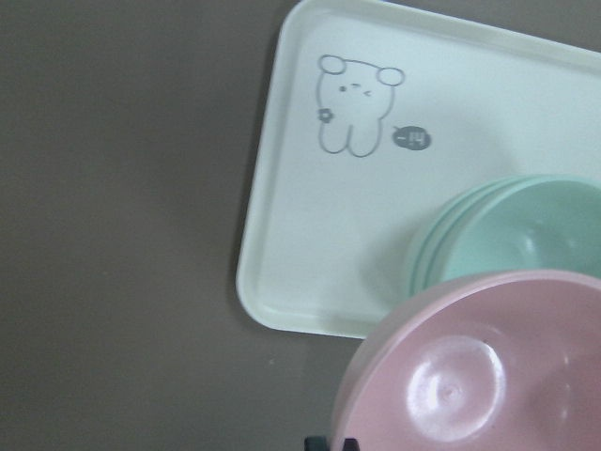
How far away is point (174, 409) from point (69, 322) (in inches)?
3.56

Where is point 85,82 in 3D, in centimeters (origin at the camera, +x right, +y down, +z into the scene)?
(-13.2, -9.0, 26.9)

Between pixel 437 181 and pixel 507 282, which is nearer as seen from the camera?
pixel 507 282

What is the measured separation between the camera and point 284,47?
283mm

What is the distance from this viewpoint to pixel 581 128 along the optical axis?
0.320 metres

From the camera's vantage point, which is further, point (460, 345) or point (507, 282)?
point (460, 345)

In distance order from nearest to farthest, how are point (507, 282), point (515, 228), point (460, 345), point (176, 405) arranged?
point (507, 282)
point (460, 345)
point (515, 228)
point (176, 405)

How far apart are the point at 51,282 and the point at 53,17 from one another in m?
0.163

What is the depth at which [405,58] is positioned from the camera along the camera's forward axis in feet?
0.971

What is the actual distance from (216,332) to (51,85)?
0.613 feet

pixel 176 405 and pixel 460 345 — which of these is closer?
pixel 460 345

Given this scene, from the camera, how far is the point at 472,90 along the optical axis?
1.001ft

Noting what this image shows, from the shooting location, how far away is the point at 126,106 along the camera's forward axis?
273 millimetres

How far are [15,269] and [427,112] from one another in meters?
0.289

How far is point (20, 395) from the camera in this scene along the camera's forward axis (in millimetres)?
281

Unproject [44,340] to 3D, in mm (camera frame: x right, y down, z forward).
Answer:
(-165, 72, 281)

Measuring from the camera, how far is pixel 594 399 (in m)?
0.191

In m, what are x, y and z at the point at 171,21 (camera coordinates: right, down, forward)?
(-0.081, -0.129, 0.272)

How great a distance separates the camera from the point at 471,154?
31.0cm

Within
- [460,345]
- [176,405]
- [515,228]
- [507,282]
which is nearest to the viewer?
[507,282]

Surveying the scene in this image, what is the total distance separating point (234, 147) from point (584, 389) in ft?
0.755

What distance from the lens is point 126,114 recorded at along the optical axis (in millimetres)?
274

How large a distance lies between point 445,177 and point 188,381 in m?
0.228
